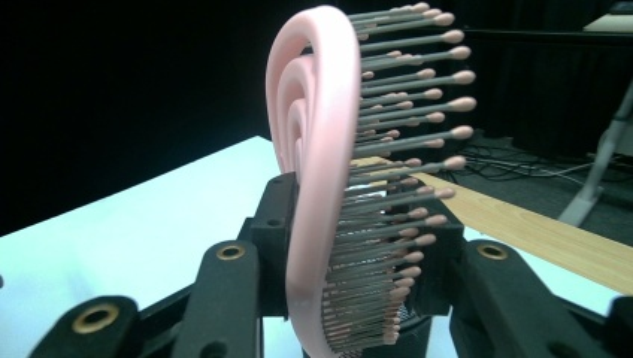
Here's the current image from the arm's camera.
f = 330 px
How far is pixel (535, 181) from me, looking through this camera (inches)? Pixel (535, 181) sits about 63.0 inches away.
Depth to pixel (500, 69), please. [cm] Roughly 172.4 centimetres.
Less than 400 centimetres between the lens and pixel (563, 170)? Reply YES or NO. YES
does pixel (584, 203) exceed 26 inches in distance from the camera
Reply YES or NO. YES
